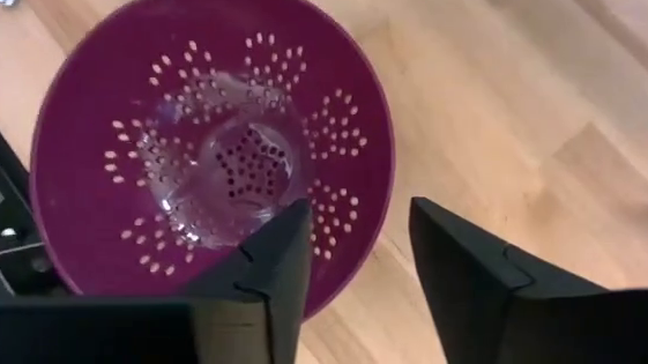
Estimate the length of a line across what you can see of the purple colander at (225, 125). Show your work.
Actual size ≈ 15.9 cm
Opposite edges: (42, 108), (393, 142)
Size in the image = √((393 - 42)² + (142 - 108)²) = 353 px
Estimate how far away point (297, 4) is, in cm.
17.8
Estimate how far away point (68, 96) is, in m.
0.172
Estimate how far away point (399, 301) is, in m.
0.206
